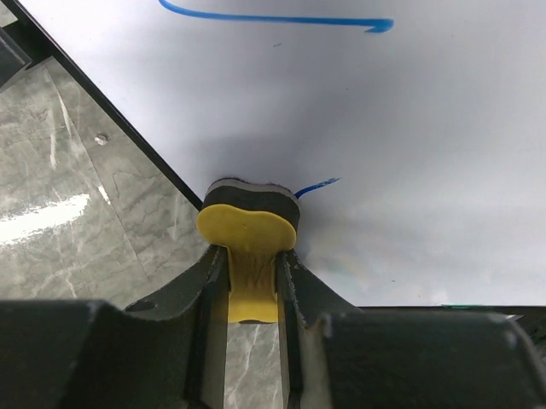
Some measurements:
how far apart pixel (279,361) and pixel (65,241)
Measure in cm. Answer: 16.0
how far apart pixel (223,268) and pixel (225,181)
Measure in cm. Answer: 3.3
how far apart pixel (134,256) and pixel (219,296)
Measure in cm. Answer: 8.7
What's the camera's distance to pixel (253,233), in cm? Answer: 12.3
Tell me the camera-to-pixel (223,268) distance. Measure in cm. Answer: 11.4
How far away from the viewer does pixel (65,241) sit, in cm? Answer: 15.5
